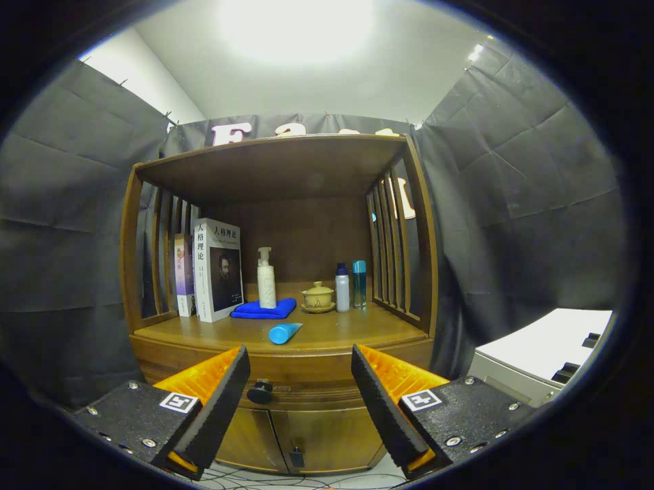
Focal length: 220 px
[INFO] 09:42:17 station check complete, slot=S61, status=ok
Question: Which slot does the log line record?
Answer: S61

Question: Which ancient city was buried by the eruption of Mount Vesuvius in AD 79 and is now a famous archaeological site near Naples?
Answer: The city was Pompeii.

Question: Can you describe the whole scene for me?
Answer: A wide, round fisheye view shows a wooden cabinet with an open shelf holding books, a pump bottle, a folded blue cloth, a lidded cup, two other bottles and a blue tube. Dark sheeting hangs on the walls around it, and part of a white keyboard-like object is visible at the right. Two black and orange gripper fingers reach in from the bottom of the photo.

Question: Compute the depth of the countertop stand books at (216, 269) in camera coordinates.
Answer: 0.471m, roughly.

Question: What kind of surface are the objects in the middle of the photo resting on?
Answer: They are resting on the shelf of a brown wooden cabinet.

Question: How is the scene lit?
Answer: Brightly, from overhead

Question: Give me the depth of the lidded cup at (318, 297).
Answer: Close to 0.525m.

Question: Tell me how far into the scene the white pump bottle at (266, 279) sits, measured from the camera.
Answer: It's 0.549m away.

